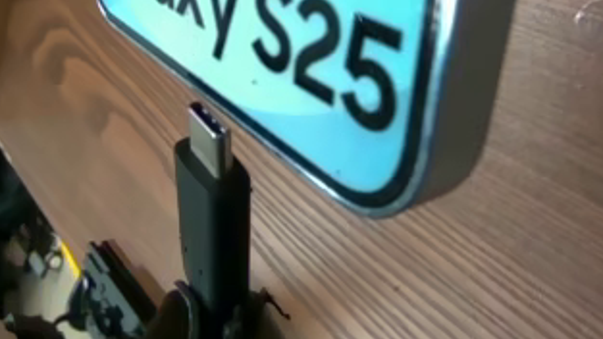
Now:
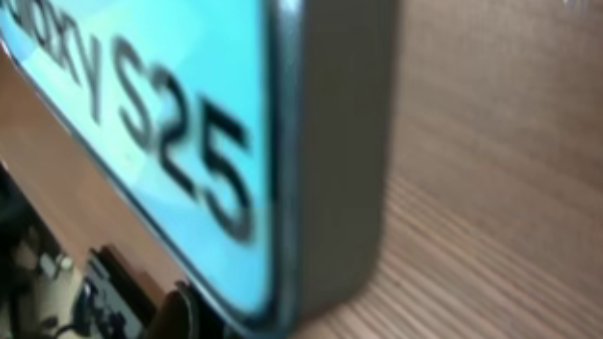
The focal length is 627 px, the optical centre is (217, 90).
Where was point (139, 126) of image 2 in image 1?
[275, 52]
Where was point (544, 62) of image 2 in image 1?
[553, 79]
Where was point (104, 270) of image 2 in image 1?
[104, 264]
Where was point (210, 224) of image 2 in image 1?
[344, 122]
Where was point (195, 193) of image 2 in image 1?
[332, 98]
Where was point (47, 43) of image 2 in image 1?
out of view
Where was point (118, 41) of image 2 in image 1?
out of view
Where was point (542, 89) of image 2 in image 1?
[549, 105]
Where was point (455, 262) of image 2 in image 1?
[455, 269]
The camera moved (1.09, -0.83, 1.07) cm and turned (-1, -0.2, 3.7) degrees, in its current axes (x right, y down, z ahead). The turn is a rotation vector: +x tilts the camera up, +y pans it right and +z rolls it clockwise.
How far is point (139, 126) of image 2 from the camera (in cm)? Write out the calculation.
Match in image 1: (275, 52)
Lens distortion: small
Corrected for the turn = (275, 52) rotated by (1, 0.2, -3.7) degrees = (274, 37)
Parallax in x = 274 - 139 = 135 px
Pixels from centre = 274 - 217 = 57 px
Depth = (focal length * move right - pixels from centre * move ahead) / parallax = (627 * 1.09 - 57 * 1.07) / 135 = (683.43 - 60.99) / 135 = 622.44 / 135 = 4.6 cm
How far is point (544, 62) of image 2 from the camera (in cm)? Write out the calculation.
Match in image 1: (553, 79)
Lens distortion: small
Corrected for the turn = (553, 79) rotated by (1, 0.2, -3.7) degrees = (554, 46)
Parallax in y = 46 - 62 = -16 px
Pixels from centre = 46 - 90 = -44 px
Depth = (focal length * move down - pixels from centre * move ahead) / parallax = (627 * (-0.83) - (-44) * 1.07) / (-16) = (-520.41 - (-47.08)) / (-16) = -473.33 / (-16) = 29.6 cm
